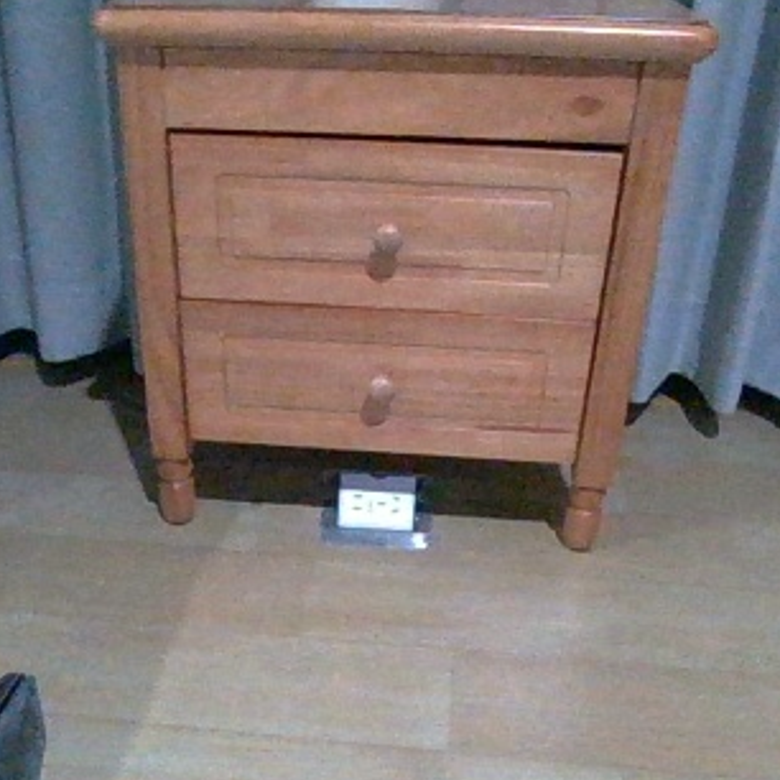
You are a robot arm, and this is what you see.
Input: Would the drawer at (286, 223) go between two walls 0.3 meters apart?
Output: yes
Input: Compute the norm of the vector from the nightstand at (398, 192) to the drawer at (286, 223). (Unit: m) Number only.
Output: 0.099
Input: Where along the depth axis is the drawer at (286, 223), counting from the camera? (Unit: m) Number only.
Output: 0.869
